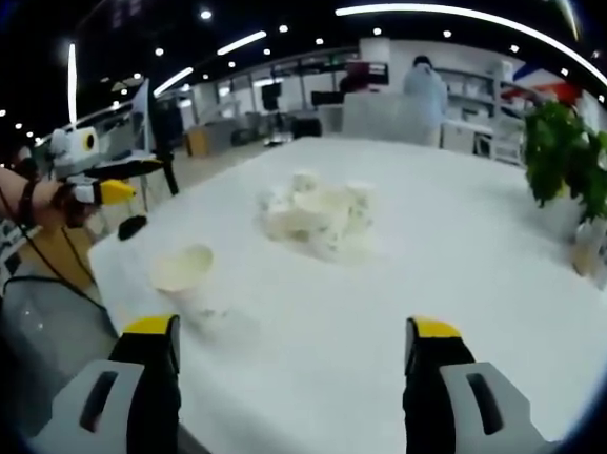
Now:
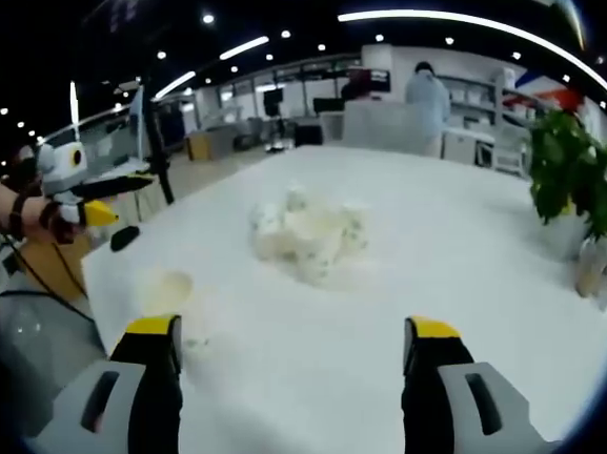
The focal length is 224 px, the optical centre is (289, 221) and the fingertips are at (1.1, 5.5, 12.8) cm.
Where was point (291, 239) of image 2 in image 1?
[301, 216]
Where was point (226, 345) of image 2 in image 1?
[239, 318]
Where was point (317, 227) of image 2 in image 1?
[325, 205]
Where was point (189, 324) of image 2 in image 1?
[208, 295]
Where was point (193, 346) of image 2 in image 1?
[210, 316]
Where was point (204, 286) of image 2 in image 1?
[220, 262]
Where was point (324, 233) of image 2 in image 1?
[333, 210]
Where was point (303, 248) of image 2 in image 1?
[313, 223]
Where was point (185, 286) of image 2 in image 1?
[206, 257]
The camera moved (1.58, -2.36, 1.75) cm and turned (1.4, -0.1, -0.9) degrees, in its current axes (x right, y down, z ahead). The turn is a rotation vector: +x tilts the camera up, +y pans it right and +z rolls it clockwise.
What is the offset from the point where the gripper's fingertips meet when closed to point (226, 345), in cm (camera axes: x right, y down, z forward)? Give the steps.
Match in image 1: (239, 318)
Lens distortion: too large to triangulate
Depth ~ 22.6 cm
Right of the camera ~ -7.4 cm
Down from the camera ~ 14.6 cm
From the fingertips = (right, down, depth) - fingertips = (-7.4, 14.6, 22.6) - (1.1, 5.5, 12.8) = (-8.5, 9.1, 9.8) cm
Would the fingertips close on that exact spot? no
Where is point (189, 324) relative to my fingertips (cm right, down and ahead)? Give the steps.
Match in image 1: (208, 295)
Lens distortion: too large to triangulate
Depth ~ 18.4 cm
Right of the camera ~ -9.7 cm
Down from the camera ~ 10.0 cm
From the fingertips = (right, down, depth) - fingertips = (-9.7, 10.0, 18.4) - (1.1, 5.5, 12.8) = (-10.8, 4.5, 5.6) cm
Would the fingertips close on that exact spot? no
